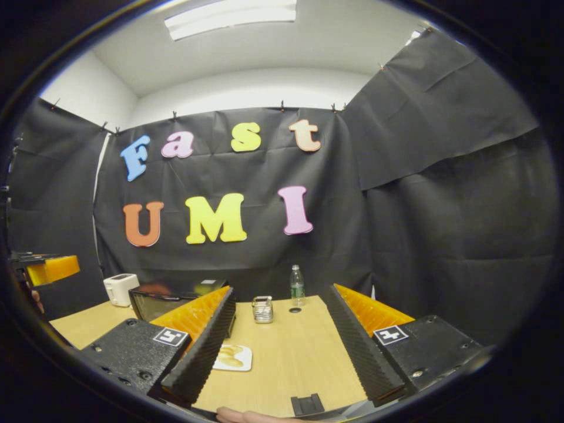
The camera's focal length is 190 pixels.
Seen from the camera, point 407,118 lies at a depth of 659 mm.
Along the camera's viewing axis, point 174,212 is 1021 mm out.
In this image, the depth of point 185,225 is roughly 1008 mm.
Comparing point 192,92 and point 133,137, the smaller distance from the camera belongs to point 133,137.
